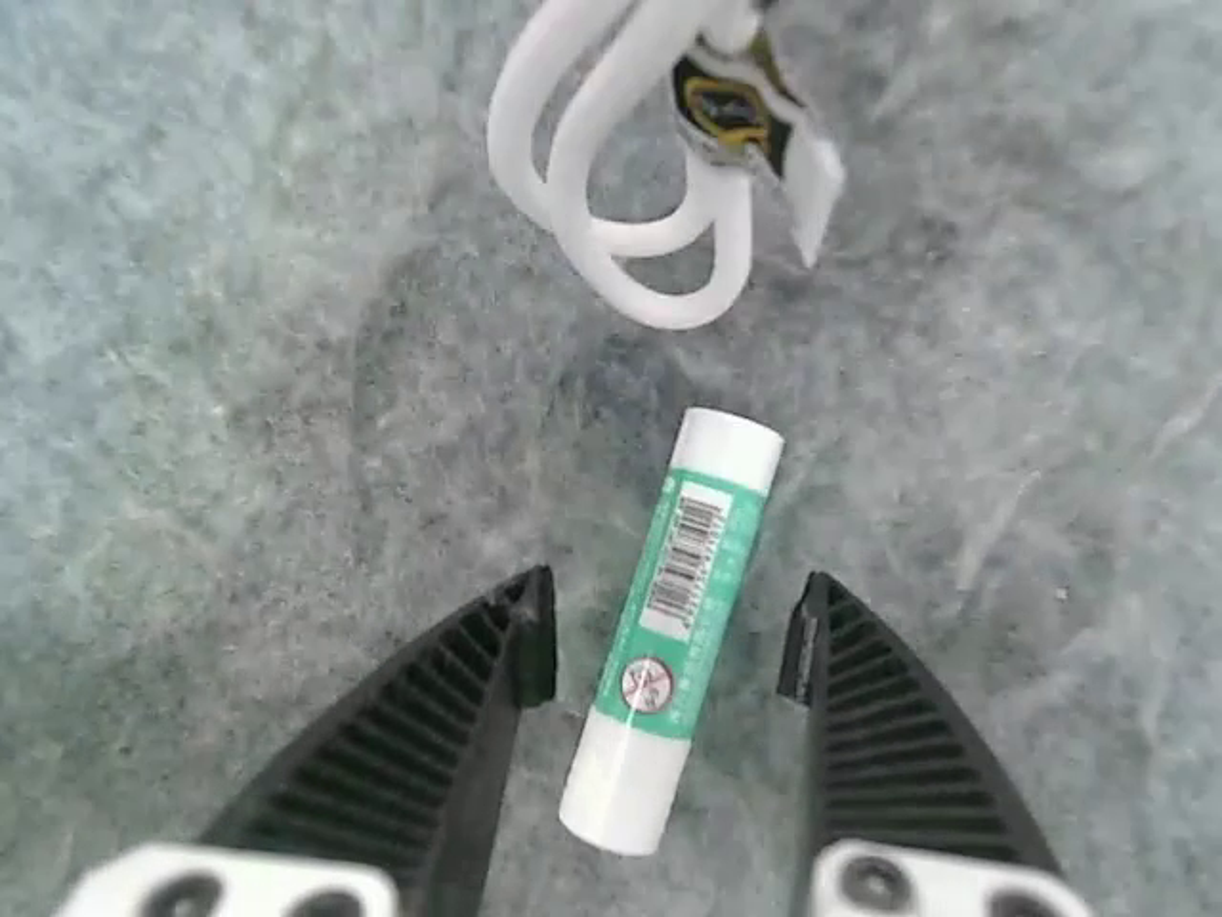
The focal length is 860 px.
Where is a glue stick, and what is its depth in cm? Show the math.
Location: (673, 554)
Edges: (602, 849), (737, 416)
Apparent size = sqrt((737 - 602)^2 + (849 - 416)^2) = 454 px
True size: about 8.0 cm
Distance = focal length * true size / apparent size = 860 * 8.0 / 454 = 15.2 cm
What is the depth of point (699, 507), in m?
0.156
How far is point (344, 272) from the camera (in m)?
0.173
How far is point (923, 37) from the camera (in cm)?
18.7
